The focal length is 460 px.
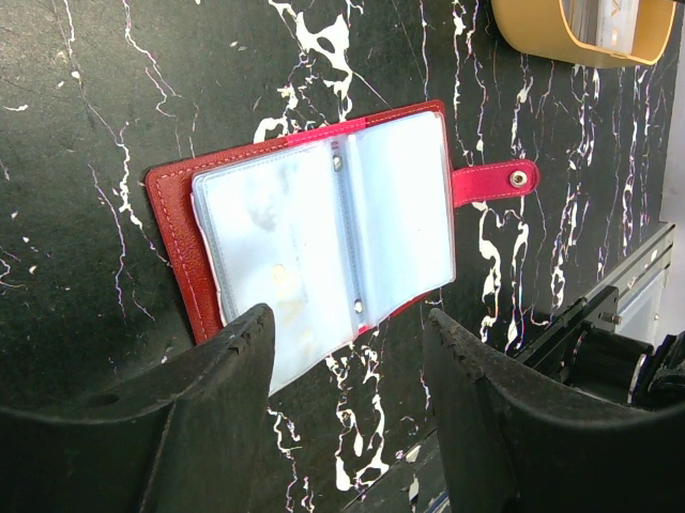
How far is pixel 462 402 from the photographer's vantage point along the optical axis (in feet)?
0.30

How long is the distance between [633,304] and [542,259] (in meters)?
0.28

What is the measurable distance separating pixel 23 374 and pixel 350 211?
0.14 meters

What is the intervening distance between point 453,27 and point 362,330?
0.17m

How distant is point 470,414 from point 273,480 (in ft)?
0.54

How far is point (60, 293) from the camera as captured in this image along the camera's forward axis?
0.479ft

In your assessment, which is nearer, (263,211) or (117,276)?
(117,276)

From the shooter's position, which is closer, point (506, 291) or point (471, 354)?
point (471, 354)

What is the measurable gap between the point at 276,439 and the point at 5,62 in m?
0.18

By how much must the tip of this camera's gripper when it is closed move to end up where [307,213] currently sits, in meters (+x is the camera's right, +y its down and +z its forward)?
(-0.016, -0.037, 0.043)

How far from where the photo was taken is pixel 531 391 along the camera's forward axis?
78 mm

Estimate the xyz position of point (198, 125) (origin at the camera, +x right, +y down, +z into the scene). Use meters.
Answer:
(-0.051, -0.046, 0.165)

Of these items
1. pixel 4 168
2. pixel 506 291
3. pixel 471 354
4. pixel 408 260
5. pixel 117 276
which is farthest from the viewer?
pixel 506 291

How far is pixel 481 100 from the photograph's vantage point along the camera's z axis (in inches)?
10.70

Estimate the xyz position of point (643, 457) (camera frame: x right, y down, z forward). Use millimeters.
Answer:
(27, 18, 40)

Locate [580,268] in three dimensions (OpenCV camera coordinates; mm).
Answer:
(222, 12, 424)

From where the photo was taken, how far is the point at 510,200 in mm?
315

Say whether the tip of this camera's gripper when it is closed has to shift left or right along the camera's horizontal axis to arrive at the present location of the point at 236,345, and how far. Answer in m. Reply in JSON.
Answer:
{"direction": "left", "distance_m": 0.026}

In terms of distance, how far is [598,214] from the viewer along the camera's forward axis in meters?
0.43

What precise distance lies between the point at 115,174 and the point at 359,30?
0.396 ft

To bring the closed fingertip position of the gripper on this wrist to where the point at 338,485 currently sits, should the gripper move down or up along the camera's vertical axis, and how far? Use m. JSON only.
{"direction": "down", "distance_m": 0.108}

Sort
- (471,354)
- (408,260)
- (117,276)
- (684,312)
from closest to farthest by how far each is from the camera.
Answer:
(471,354) → (117,276) → (408,260) → (684,312)

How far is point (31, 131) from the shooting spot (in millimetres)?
134

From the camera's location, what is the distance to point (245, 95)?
0.17m

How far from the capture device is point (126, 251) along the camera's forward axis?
0.515 feet

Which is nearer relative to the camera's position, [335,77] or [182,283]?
[182,283]

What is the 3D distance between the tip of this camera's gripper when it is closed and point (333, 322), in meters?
0.07
